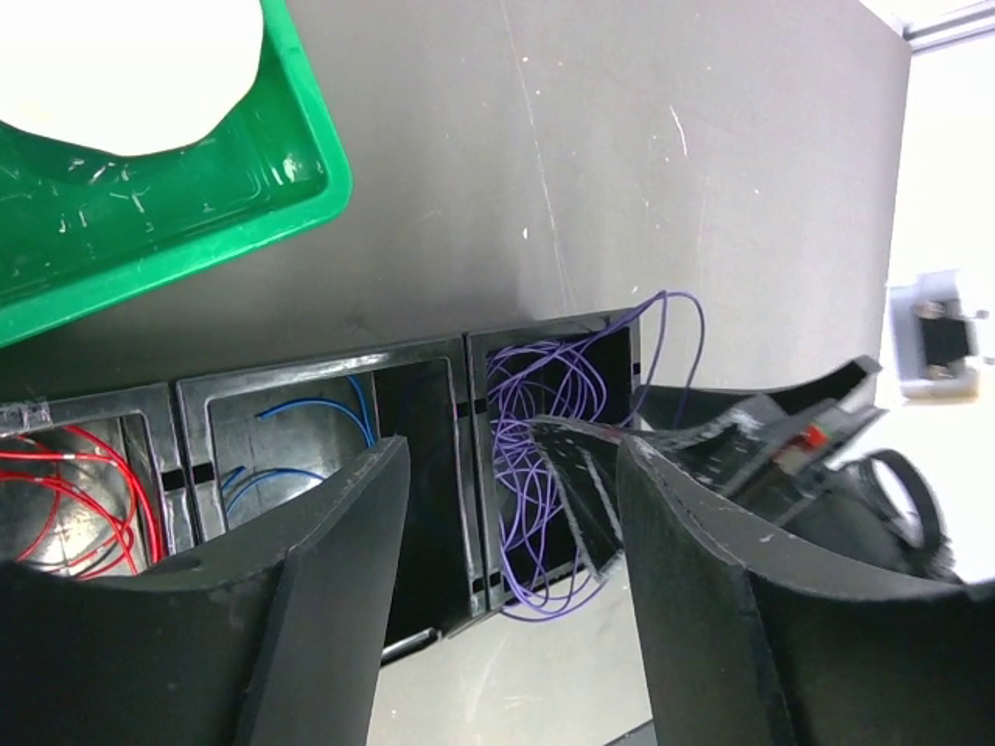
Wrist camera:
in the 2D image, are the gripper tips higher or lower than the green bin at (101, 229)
lower

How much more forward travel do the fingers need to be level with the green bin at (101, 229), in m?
0.126

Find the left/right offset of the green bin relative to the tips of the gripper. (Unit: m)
0.172 to the left

